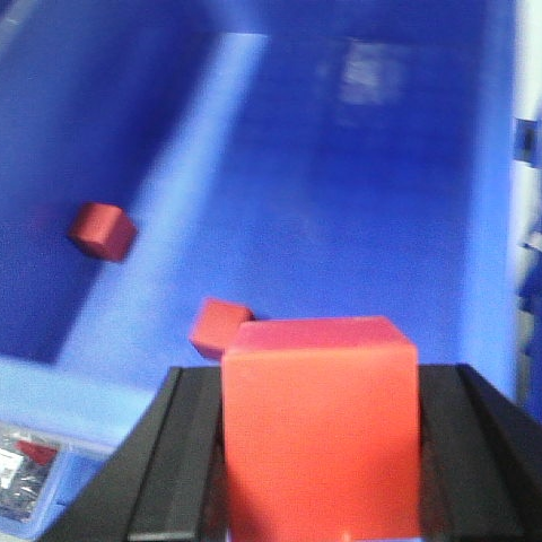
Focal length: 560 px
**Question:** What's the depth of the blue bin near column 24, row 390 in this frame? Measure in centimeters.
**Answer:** 24.4 cm

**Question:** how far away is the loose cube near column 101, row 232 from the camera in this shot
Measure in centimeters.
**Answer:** 44.7 cm

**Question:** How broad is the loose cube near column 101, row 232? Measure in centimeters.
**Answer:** 4.7 cm

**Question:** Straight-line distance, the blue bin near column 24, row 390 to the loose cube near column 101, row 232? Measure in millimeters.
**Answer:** 222 mm

